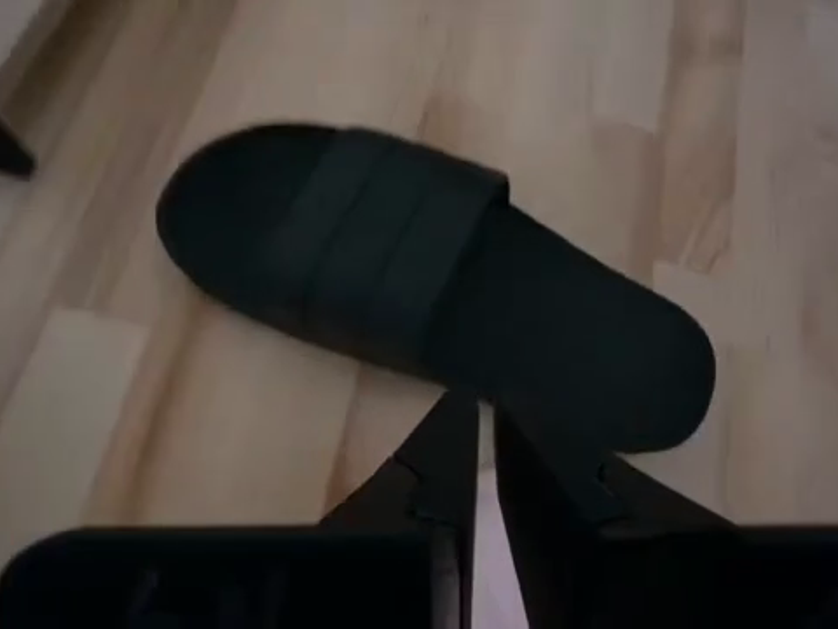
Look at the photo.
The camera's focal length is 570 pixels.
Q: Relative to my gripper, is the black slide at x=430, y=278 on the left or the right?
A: left
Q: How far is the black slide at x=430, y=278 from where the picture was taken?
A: 21.2 cm
